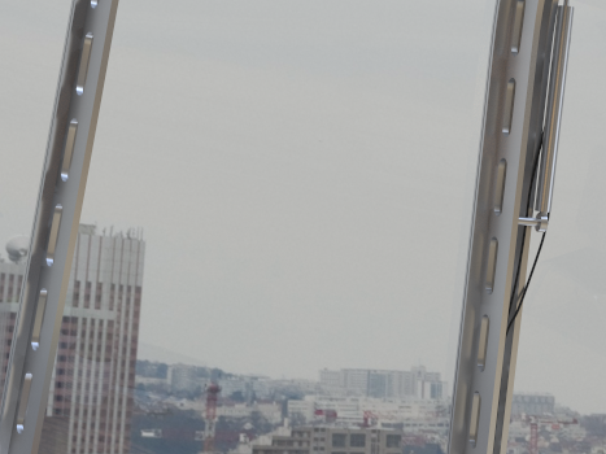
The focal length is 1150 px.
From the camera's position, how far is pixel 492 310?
4.21 metres

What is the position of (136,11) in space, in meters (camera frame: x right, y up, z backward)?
(-0.58, 0.76, -4.13)

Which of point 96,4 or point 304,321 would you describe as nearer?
point 96,4

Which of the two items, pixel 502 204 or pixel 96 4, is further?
pixel 502 204

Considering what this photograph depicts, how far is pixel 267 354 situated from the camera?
4.33 meters

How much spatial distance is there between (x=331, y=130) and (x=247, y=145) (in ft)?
1.03

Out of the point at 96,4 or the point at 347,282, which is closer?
the point at 96,4

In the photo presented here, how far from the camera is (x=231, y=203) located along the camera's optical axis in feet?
13.9

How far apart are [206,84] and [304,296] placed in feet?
2.80

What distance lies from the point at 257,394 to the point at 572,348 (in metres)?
1.25

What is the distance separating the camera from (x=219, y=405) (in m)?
4.33

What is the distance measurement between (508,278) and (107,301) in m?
1.44

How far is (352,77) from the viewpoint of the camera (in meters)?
4.25

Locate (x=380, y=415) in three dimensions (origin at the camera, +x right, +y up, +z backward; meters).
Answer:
(0.30, -0.73, -4.41)

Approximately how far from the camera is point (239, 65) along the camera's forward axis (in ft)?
13.8

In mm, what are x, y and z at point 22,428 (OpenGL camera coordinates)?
(-977, -709, -4165)

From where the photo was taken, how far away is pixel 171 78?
417cm

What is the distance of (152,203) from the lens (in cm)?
421

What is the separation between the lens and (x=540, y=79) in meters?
4.12

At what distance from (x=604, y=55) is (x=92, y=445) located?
2415mm

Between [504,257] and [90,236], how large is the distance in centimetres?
148
